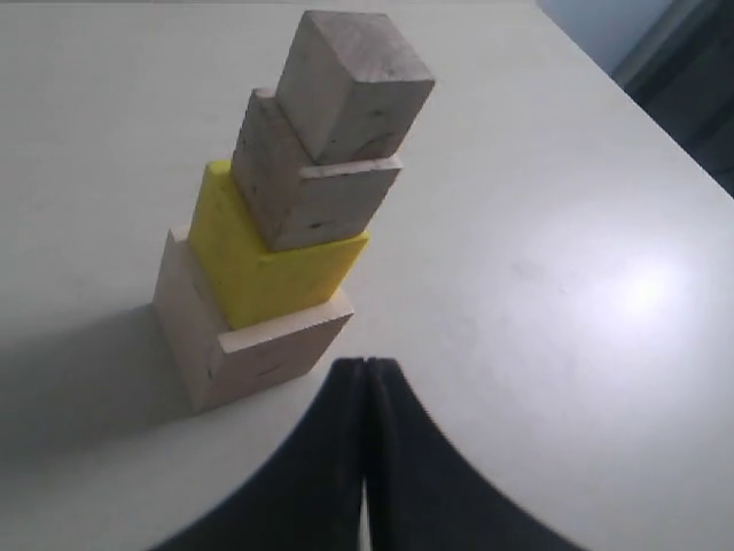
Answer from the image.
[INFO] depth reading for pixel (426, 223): 20in.
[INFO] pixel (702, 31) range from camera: 82in.
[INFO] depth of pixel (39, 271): 14in.
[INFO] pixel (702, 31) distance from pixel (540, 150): 74in.
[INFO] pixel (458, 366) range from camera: 17in.
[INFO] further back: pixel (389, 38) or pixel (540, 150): Pixel (540, 150).
